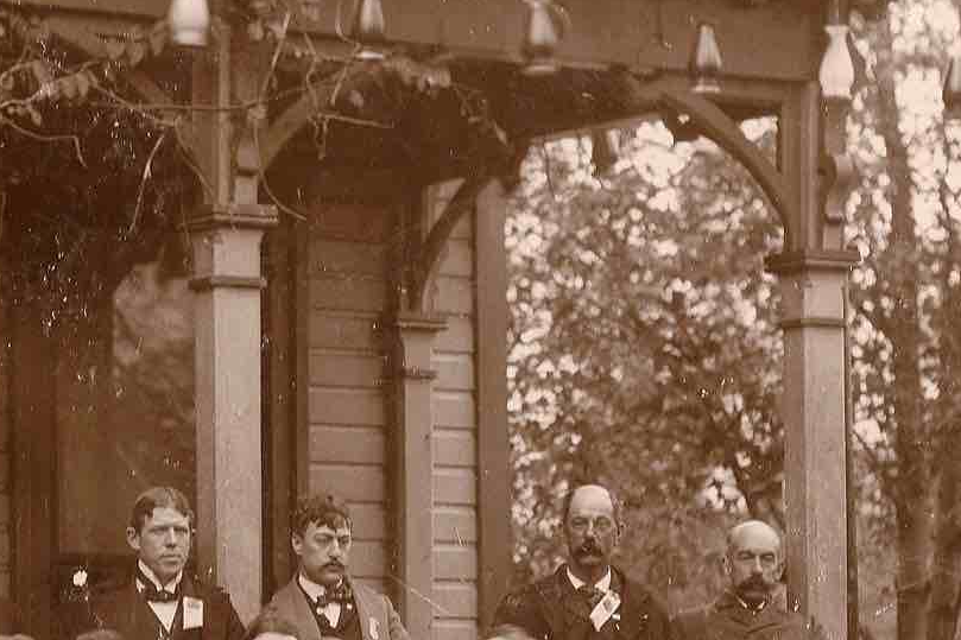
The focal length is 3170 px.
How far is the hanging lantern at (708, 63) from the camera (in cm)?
1186.7
